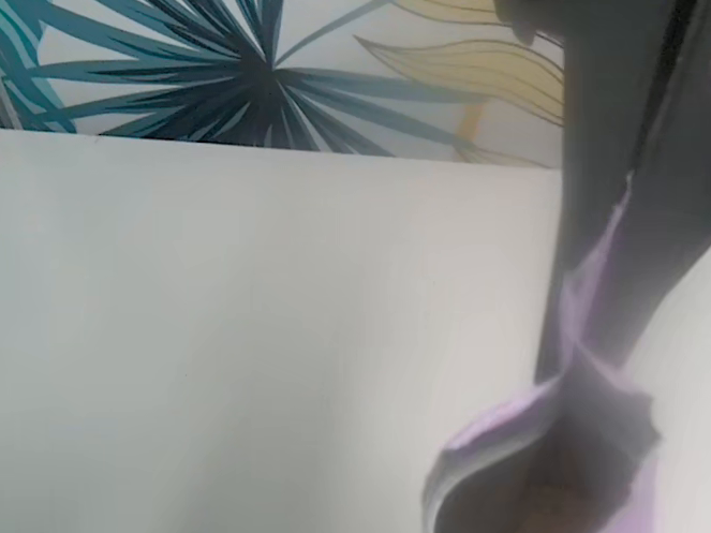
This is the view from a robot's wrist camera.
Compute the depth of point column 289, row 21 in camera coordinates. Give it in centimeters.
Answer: 67.2 cm.
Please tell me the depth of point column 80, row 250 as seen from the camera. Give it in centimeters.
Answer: Somewhere near 58.6 cm.
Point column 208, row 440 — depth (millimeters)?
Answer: Looks like 421 mm.
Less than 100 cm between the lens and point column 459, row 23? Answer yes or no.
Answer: Yes
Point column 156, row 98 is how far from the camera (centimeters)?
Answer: Estimated at 74.5 cm.
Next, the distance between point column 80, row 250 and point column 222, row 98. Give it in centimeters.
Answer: ~21.1 cm
